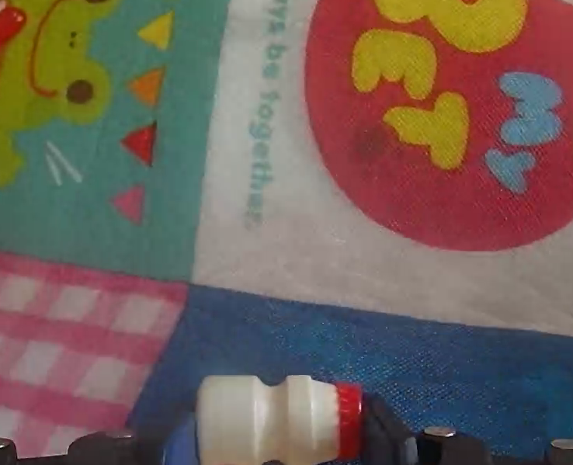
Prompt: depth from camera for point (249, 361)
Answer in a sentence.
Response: Relative to the camera, point (249, 361) sits at a depth of 18.9 cm.

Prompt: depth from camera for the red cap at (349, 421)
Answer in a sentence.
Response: Relative to the camera, the red cap at (349, 421) sits at a depth of 13.9 cm.

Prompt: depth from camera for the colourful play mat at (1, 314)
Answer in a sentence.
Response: Relative to the camera, the colourful play mat at (1, 314) sits at a depth of 21.0 cm.

